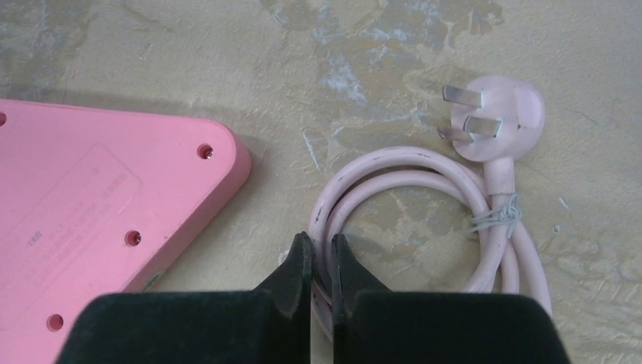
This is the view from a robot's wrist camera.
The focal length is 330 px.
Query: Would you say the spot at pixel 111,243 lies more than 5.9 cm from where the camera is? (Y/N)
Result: Y
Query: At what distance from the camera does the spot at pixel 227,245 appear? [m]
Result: 0.157 m
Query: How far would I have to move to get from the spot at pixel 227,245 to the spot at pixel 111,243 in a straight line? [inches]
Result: 1.9 in
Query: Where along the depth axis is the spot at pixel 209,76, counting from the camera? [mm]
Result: 167 mm
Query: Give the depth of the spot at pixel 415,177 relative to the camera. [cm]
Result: 15.3 cm
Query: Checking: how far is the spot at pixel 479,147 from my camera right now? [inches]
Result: 5.5 in
